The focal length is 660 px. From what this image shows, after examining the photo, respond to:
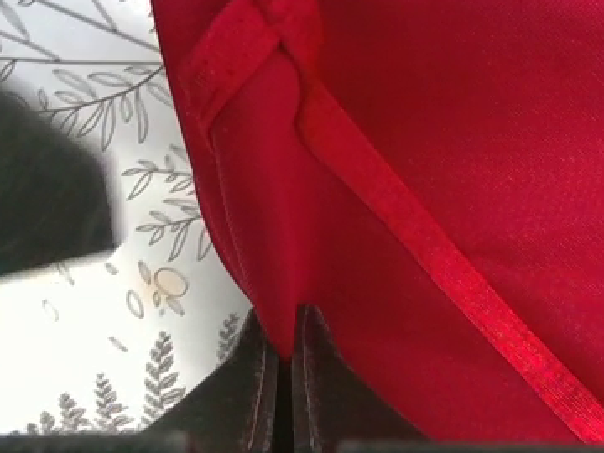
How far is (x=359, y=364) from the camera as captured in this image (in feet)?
0.492

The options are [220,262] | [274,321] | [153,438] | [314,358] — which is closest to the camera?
[153,438]

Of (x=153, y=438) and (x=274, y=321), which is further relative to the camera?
(x=274, y=321)

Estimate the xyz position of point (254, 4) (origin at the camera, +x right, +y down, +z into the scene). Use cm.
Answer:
(-0.9, -4.2, 12.5)

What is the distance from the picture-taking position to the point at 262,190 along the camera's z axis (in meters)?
0.130

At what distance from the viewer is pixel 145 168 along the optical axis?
0.147m

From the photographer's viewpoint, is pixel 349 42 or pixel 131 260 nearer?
pixel 349 42

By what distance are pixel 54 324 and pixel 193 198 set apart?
49mm

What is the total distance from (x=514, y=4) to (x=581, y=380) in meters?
0.083

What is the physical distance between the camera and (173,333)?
0.520 ft

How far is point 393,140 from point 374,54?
0.018 m

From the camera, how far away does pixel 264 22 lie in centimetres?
12.7

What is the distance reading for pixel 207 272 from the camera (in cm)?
15.3

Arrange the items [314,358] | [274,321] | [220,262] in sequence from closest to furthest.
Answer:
[314,358]
[274,321]
[220,262]

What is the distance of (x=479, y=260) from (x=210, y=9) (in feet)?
0.251

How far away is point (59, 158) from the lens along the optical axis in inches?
2.86

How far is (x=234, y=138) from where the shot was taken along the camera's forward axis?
0.423 ft

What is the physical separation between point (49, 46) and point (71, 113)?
1.5 cm

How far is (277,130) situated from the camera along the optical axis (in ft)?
0.435

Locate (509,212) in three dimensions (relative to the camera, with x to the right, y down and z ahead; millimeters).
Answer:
(44, -3, 139)

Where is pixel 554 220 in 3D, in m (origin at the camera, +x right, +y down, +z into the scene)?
(0.053, -0.001, 0.138)

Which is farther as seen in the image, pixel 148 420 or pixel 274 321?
pixel 148 420
